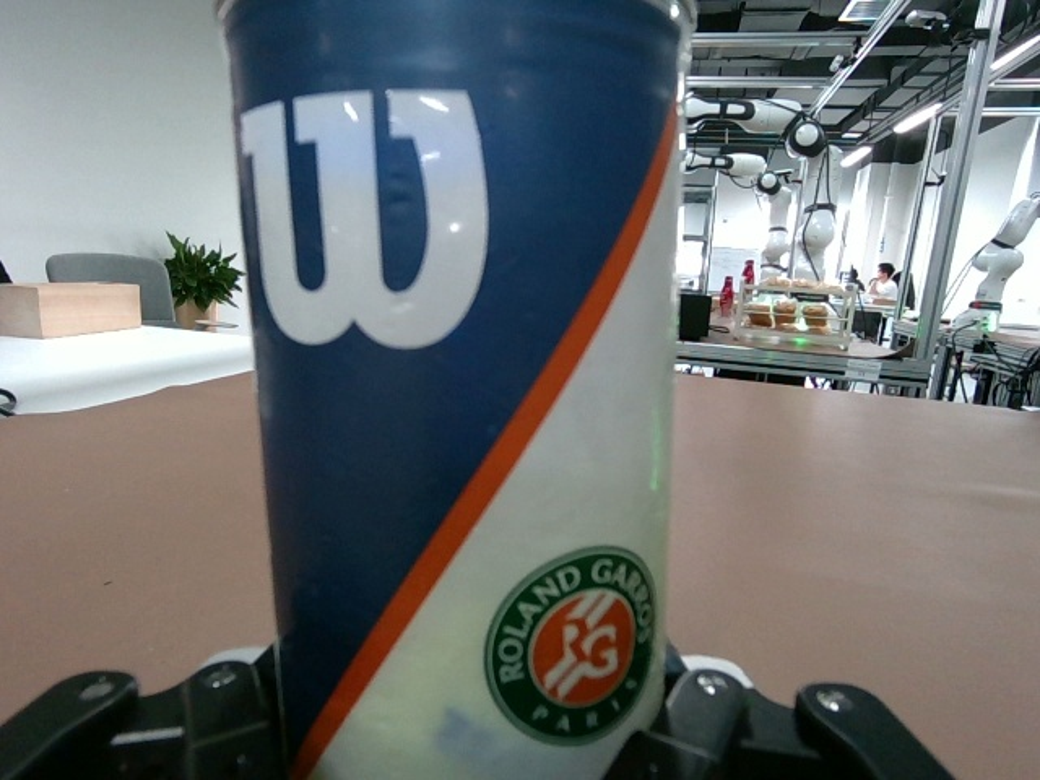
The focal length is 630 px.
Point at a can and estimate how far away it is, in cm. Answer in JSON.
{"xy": [462, 372], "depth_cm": 7.3}
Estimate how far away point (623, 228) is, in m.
0.076
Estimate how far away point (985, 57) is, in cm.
144.1
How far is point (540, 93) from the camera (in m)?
0.068
